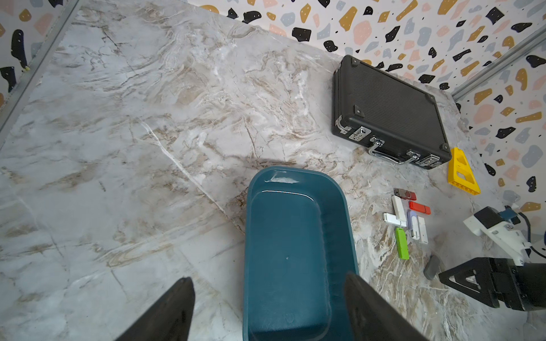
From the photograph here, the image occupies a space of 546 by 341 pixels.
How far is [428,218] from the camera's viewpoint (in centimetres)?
44.4

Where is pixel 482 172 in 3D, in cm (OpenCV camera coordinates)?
(65.1, -1.1, 58.4)

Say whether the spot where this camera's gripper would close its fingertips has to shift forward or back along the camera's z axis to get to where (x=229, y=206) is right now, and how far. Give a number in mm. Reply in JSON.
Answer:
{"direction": "forward", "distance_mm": 219}

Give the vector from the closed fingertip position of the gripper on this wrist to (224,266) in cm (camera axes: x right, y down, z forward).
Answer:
(-6.8, 7.4, 18.6)

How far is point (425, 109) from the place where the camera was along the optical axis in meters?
0.50

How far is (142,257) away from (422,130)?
0.61 meters

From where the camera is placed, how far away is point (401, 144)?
0.43m

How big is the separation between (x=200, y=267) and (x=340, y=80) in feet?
1.55

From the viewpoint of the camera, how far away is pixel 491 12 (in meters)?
0.49

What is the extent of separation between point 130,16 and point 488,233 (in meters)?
0.77

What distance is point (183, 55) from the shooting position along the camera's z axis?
0.40 metres

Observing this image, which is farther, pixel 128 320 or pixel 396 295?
pixel 396 295

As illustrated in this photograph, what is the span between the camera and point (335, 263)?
12.30 inches

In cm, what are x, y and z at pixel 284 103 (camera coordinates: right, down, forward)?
(3.2, -15.4, 43.3)

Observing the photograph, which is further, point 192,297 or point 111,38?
point 111,38

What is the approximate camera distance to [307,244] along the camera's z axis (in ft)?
1.07

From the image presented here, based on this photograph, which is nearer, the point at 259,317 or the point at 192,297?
the point at 192,297

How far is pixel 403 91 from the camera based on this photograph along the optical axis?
19.62 inches

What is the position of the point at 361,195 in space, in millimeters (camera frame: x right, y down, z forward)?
(194, 38, 407)

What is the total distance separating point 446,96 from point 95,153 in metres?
1.02

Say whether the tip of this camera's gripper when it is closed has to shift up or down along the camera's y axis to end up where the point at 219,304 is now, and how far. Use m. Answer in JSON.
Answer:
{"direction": "down", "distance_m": 0.115}

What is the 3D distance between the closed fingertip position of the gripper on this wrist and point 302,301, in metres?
0.24

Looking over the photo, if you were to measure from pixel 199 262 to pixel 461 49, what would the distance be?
87.8 cm

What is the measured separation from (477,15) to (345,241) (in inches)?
26.66

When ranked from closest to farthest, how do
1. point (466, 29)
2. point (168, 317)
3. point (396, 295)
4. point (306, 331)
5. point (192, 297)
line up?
point (168, 317) → point (192, 297) → point (306, 331) → point (396, 295) → point (466, 29)

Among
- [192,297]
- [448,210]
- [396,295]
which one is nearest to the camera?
[192,297]

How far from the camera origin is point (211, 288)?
0.27m
